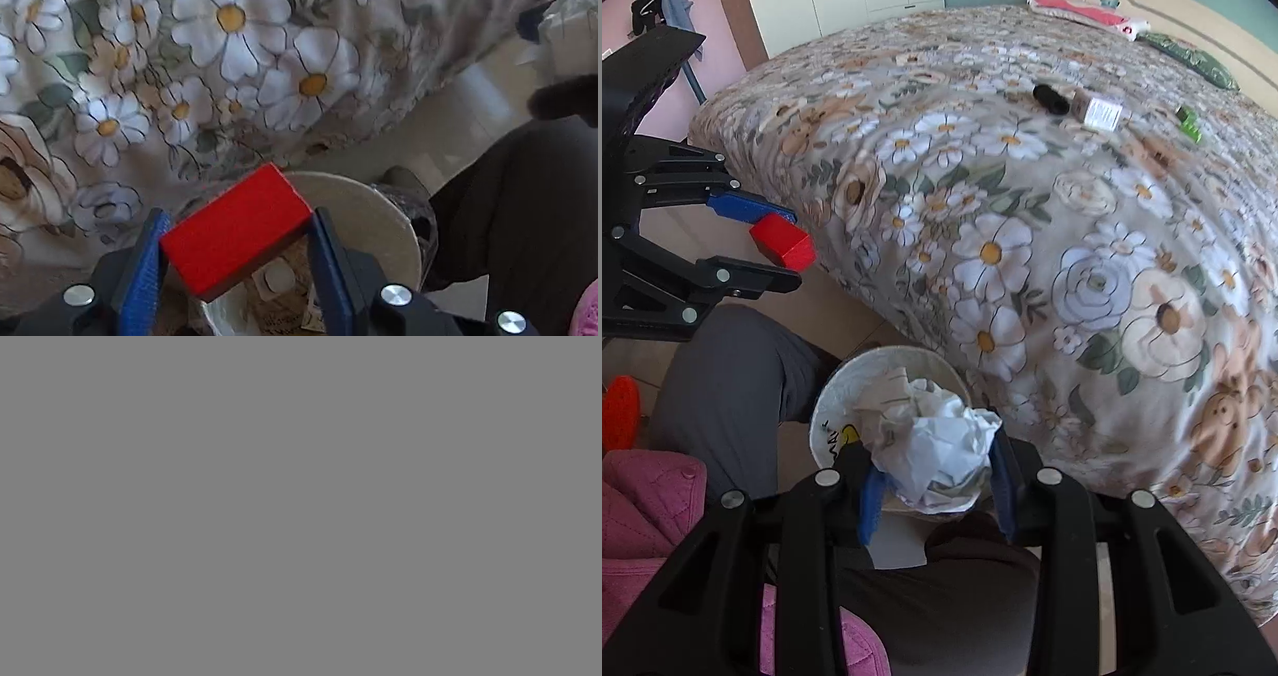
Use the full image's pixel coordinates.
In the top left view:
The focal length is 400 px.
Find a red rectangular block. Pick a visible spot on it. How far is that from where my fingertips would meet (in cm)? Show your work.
Where the fingertips would meet: at (241, 225), depth ~ 13.1 cm
Red rectangular block: at (233, 237), depth ~ 10.5 cm
Ahead = object depth - fingertip depth = 10.5 - 13.1 = -2.6 cm
Right of the fingertips ~ -0.2 cm
Down from the fingertips ~ -0.4 cm
Distance = sqrt(ahead**2 + right**2 + down**2) = sqrt((-2.6)**2 + (-0.2)**2 + (-0.4)**2) = 2.6 cm
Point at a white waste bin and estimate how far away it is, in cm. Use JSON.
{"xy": [392, 243], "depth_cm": 44.4}
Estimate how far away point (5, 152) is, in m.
0.221
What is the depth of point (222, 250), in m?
0.103
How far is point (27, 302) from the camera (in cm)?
32.8
